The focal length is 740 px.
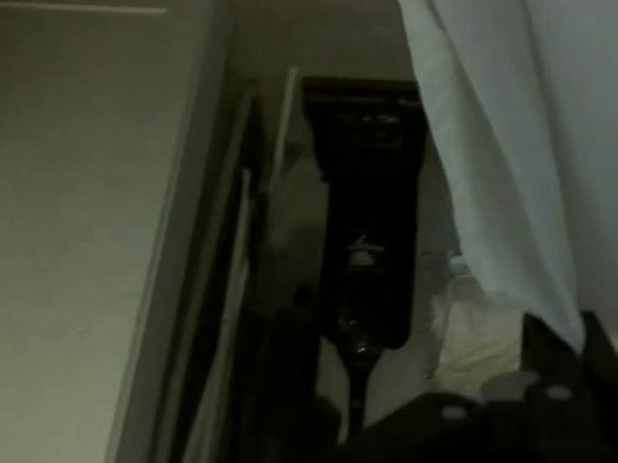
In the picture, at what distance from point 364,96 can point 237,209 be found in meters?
0.49

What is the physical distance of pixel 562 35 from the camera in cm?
16.1

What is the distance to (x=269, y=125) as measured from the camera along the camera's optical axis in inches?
88.43

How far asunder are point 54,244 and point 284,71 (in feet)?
3.26

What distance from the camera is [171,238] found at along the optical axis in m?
1.44

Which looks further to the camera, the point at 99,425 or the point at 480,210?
the point at 99,425

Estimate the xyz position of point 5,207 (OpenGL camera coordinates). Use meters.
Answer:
(-0.516, 0.037, -1.389)

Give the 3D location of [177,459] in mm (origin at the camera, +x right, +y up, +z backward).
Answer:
(-272, -481, -1590)

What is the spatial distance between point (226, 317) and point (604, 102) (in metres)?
1.61

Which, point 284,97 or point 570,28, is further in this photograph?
point 284,97

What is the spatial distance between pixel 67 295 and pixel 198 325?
41.9 cm

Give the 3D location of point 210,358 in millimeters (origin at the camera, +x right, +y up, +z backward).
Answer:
(-220, -293, -1744)

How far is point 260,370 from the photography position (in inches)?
57.31

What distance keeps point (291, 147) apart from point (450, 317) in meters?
0.91

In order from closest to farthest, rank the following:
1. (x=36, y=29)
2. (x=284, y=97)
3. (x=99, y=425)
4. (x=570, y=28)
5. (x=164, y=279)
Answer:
(x=570, y=28)
(x=99, y=425)
(x=164, y=279)
(x=36, y=29)
(x=284, y=97)

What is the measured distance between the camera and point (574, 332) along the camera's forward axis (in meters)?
0.15

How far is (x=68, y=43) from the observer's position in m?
1.61

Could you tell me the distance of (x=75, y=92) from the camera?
5.041ft

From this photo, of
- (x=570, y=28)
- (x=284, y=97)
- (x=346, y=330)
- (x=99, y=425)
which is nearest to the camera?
(x=570, y=28)

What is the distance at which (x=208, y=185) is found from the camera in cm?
176.0

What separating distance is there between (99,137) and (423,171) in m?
1.05

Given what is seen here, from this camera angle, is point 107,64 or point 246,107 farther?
point 246,107

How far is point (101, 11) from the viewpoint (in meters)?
1.67
